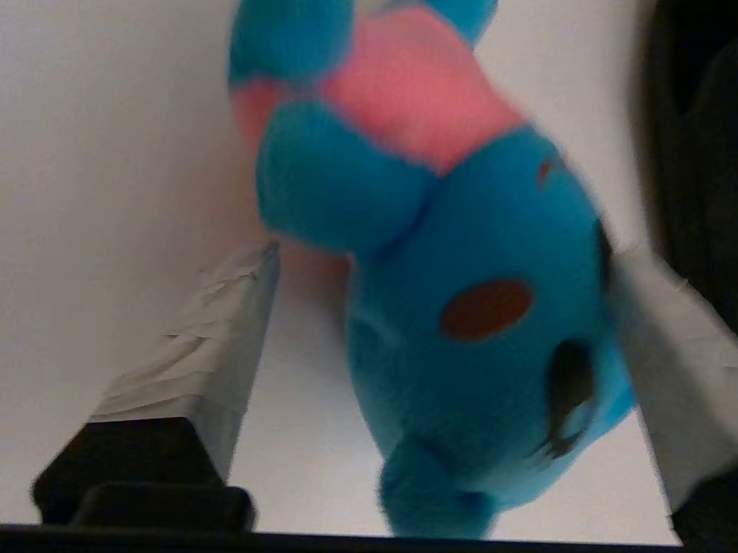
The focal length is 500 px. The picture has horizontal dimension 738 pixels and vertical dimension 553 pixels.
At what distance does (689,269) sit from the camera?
27.2 cm

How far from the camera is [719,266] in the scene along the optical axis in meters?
0.264

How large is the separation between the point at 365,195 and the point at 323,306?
7.4 centimetres

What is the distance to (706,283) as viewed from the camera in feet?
0.871

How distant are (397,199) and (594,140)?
216 mm

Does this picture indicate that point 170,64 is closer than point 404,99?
No

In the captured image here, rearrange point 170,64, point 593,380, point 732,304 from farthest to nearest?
point 732,304
point 170,64
point 593,380

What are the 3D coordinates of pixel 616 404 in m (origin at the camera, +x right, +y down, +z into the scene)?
(0.064, 0.033, 0.126)

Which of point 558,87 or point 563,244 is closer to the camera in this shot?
point 563,244

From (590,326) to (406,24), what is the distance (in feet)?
0.341

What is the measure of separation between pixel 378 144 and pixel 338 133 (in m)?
0.012

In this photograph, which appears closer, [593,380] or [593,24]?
[593,380]

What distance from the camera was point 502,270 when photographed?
11.4 cm

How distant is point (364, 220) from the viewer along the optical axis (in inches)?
4.77

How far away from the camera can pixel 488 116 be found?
13.4cm

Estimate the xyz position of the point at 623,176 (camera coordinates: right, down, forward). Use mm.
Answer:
(153, -60, 293)

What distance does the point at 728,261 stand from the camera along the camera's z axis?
0.863ft

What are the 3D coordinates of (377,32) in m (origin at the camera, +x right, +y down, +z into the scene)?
(0.002, -0.069, 0.142)

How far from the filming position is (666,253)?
287 millimetres

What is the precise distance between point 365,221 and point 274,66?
44 mm

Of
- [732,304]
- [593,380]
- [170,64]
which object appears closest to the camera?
[593,380]

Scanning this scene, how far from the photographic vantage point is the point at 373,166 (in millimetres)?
119
